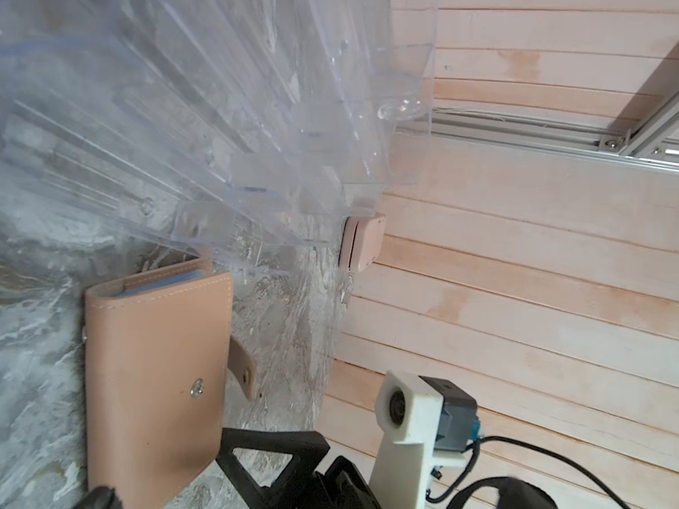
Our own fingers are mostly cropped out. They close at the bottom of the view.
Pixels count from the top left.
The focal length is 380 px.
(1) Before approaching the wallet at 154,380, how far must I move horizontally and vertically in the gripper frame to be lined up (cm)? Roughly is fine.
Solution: left: 6 cm, down: 2 cm
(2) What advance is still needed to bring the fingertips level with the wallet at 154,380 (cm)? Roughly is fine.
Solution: 7 cm
